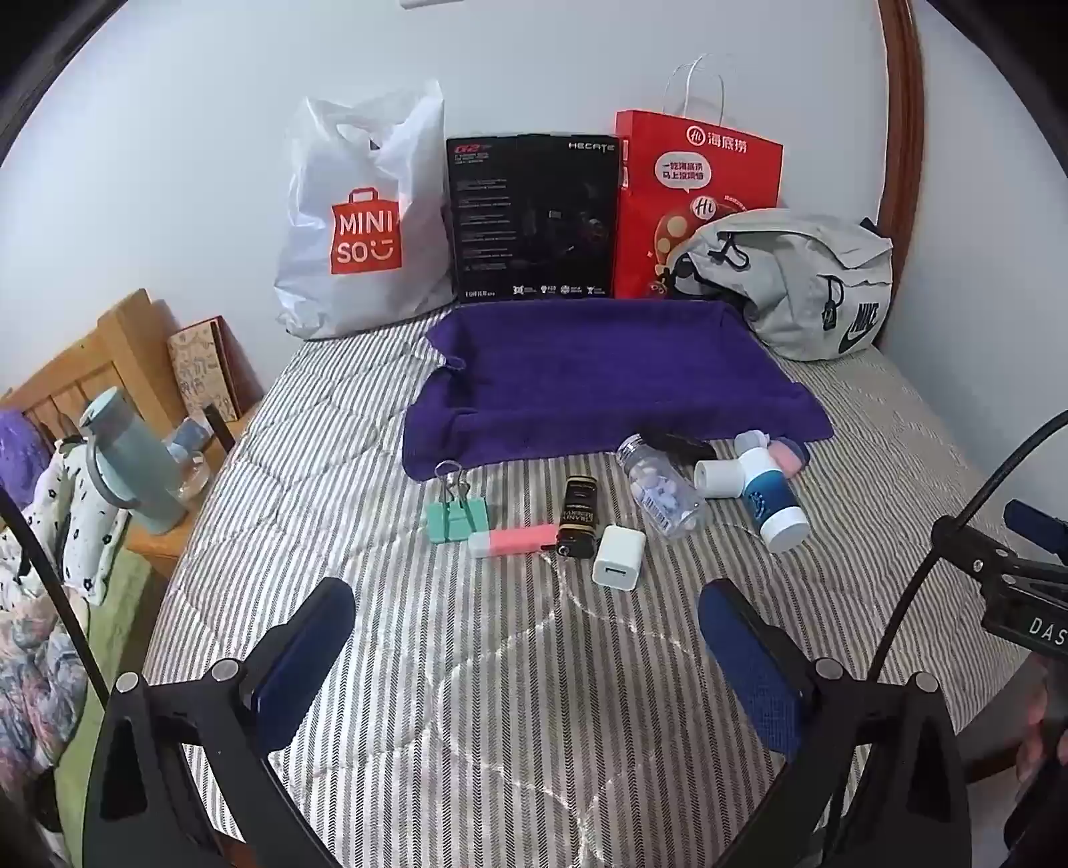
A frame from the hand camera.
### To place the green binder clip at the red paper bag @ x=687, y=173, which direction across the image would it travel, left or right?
right

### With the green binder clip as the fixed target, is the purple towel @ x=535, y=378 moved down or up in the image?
down

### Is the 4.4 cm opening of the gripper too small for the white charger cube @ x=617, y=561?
Nope

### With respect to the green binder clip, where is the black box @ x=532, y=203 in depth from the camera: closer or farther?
farther

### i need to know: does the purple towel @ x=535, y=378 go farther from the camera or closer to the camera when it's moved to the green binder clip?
closer

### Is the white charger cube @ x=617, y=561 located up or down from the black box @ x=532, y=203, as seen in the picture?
down

